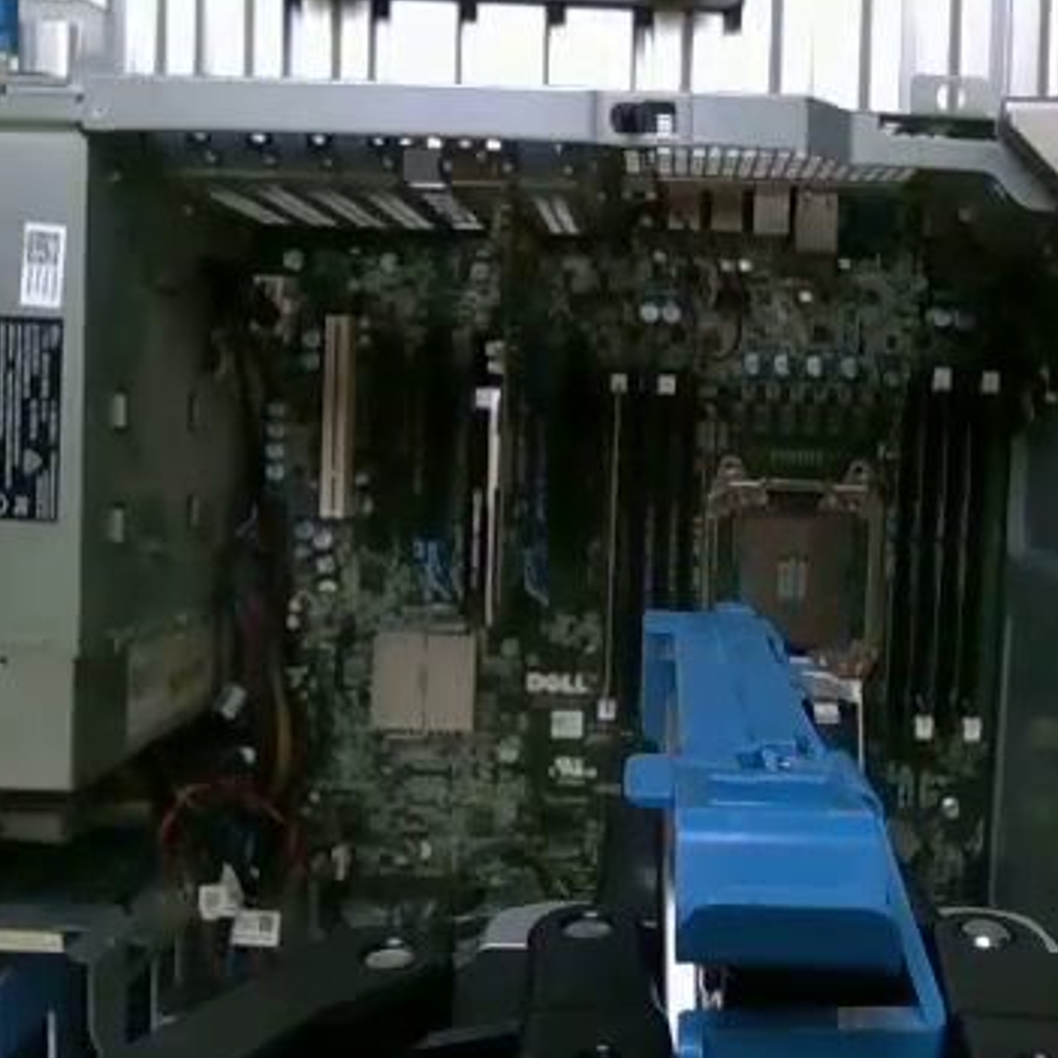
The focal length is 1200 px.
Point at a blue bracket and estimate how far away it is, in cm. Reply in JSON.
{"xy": [788, 884], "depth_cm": 10.9}
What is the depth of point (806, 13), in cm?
52.8
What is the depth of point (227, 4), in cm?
52.6
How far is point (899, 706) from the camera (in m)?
0.524
